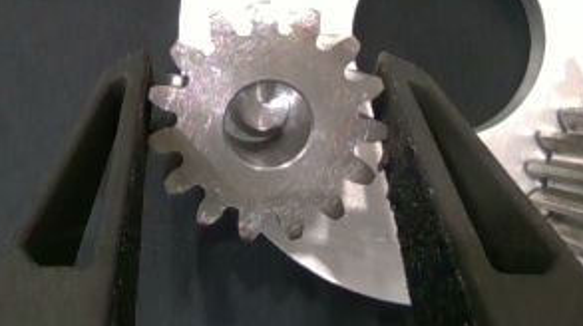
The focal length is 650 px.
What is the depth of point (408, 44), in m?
0.17
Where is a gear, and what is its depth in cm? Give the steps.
Position in the image: (301, 84)
Edge pixels: (261, 4), (270, 213)
Size in the image = sqrt((270 - 261)**2 + (213 - 4)**2) = 209 px
Physical size ~ 3.6 cm
Distance = focal length * physical size / size in the image = 650 * 3.6 / 209 = 11.2 cm
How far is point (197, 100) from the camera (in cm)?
10.9
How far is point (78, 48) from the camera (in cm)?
17.1
